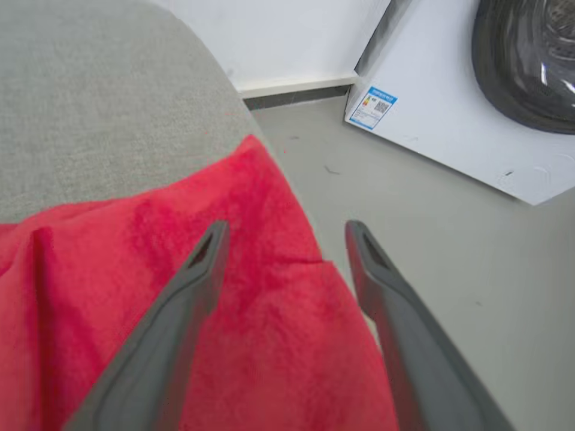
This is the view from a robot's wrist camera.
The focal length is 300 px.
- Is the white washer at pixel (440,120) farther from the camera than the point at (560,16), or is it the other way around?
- The white washer at pixel (440,120)
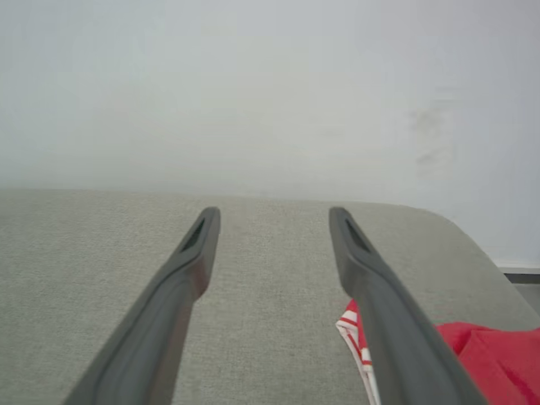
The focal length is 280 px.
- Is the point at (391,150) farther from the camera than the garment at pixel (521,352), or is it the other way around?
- The point at (391,150)
